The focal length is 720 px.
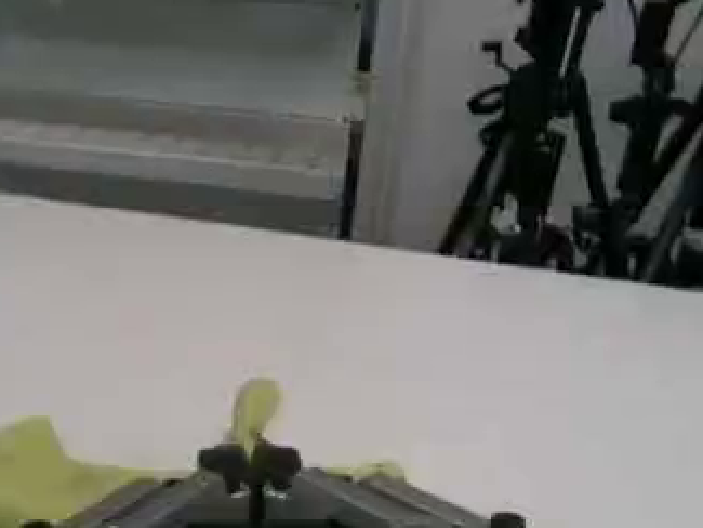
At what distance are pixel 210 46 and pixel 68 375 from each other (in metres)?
1.10

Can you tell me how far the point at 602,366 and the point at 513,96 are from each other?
2.315 feet

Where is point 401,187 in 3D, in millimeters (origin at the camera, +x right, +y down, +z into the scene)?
(93, -152, 1489)

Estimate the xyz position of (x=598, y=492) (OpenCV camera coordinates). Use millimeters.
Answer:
(106, 100, 328)

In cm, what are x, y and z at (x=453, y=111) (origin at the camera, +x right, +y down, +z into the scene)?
(18.6, -28.9, 143.8)

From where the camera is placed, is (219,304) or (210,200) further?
(210,200)

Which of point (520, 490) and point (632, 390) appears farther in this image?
point (632, 390)

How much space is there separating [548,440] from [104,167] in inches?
35.63

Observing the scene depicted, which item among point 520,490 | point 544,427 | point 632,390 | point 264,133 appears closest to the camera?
point 520,490

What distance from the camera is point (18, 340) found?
386 mm

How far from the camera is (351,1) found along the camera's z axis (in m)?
1.30

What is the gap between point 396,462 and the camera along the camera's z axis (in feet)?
1.08

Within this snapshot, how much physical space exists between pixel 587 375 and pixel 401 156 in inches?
42.26

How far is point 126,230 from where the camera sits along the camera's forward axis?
1.879 feet

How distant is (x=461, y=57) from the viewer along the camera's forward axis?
1.41 meters

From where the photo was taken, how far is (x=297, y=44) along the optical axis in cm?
133.1

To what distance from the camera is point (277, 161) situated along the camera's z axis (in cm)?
106.7

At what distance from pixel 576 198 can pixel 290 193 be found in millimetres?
584

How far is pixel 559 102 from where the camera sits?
1014mm

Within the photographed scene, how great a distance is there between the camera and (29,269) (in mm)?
480

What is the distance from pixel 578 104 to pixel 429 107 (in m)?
0.38

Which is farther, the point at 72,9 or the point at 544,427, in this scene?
the point at 72,9

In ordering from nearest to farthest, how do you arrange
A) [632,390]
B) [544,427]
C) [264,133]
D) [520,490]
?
[520,490], [544,427], [632,390], [264,133]
